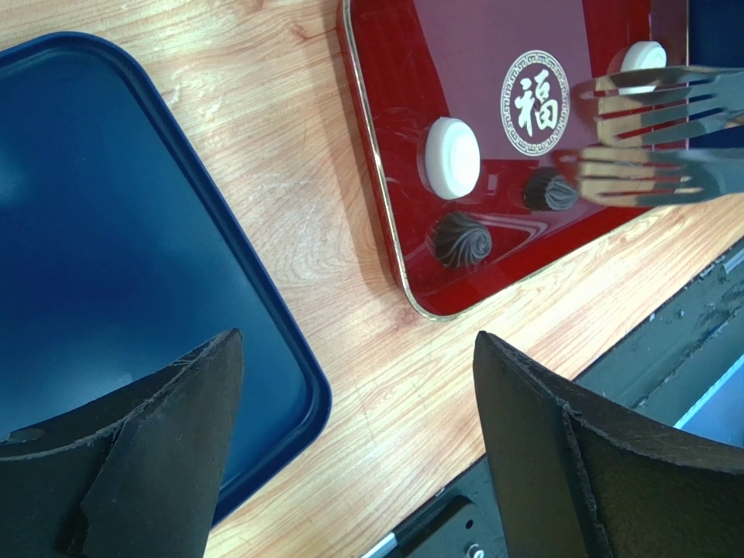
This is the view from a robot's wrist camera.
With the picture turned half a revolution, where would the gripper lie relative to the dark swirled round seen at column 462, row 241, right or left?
Right.
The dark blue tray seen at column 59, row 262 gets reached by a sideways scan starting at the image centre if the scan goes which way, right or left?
Left.
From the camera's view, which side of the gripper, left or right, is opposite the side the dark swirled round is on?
Left.
